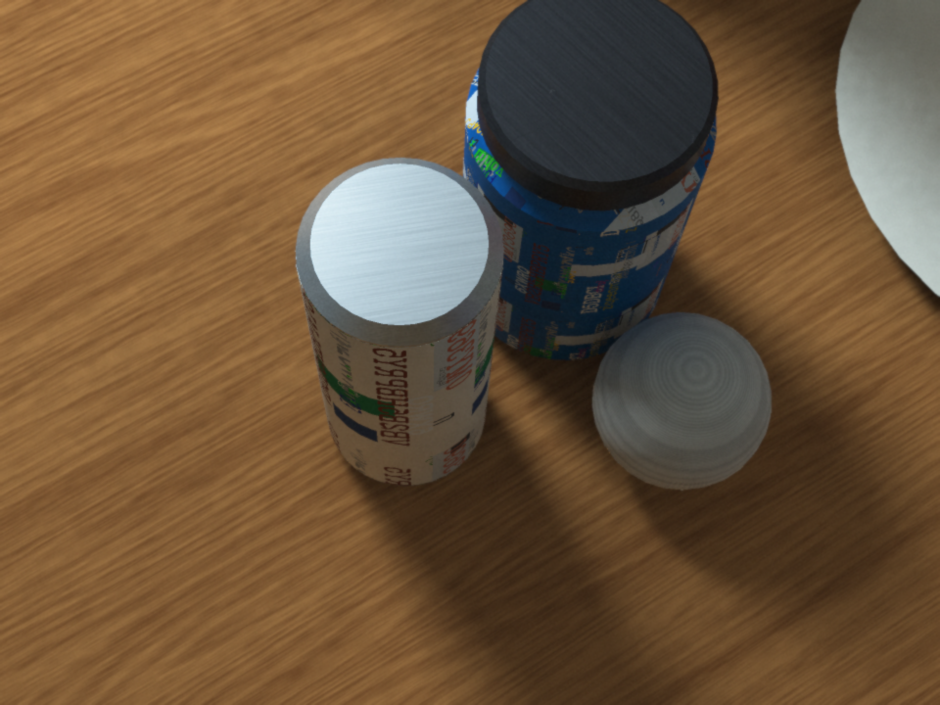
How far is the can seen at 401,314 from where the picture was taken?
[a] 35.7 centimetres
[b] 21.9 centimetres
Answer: a
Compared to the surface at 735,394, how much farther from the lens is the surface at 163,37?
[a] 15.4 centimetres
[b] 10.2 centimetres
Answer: b
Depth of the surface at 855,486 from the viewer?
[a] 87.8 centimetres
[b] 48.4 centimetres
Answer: b
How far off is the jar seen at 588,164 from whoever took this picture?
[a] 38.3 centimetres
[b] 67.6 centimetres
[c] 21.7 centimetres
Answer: a
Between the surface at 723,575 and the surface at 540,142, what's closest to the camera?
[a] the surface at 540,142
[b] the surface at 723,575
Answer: a
